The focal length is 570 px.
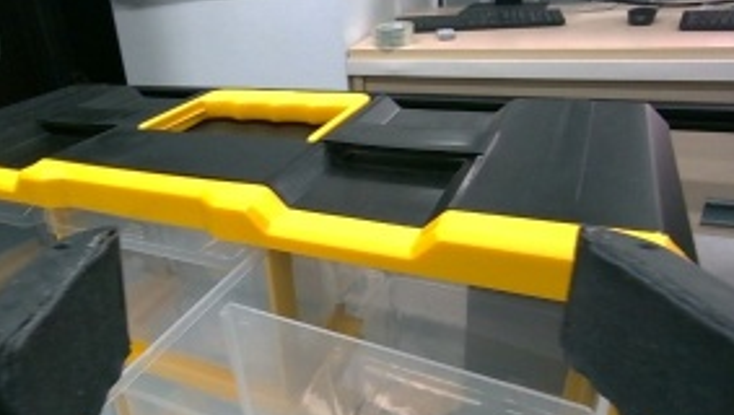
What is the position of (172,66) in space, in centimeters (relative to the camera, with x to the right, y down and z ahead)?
(-54.1, -39.3, 151.6)

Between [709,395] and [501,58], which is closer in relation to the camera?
[709,395]

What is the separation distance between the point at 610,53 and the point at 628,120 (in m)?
1.094

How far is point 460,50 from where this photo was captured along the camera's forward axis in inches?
51.17

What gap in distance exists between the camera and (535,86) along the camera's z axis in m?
1.261

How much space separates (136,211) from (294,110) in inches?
5.06

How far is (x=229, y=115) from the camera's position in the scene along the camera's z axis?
0.343 m

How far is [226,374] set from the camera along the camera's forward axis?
0.651 feet

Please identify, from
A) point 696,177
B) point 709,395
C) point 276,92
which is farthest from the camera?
point 696,177

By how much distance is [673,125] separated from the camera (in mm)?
974

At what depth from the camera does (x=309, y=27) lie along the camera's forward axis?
1.354 metres

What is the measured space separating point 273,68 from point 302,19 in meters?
0.146

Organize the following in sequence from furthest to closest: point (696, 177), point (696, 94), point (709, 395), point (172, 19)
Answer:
point (172, 19), point (696, 177), point (696, 94), point (709, 395)

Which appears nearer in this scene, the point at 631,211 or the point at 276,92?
the point at 631,211

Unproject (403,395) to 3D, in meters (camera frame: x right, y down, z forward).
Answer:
(0.010, 0.056, 0.170)

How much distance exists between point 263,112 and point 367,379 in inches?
8.01

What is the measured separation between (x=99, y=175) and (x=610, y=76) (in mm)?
1185

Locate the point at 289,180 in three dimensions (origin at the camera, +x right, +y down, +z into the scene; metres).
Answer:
(-0.031, -0.011, 0.219)

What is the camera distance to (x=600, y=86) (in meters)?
1.239

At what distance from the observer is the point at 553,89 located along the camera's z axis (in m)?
1.260

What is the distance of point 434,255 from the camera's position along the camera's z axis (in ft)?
0.576

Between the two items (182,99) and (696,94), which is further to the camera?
(696,94)

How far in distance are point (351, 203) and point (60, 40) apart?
4.734ft
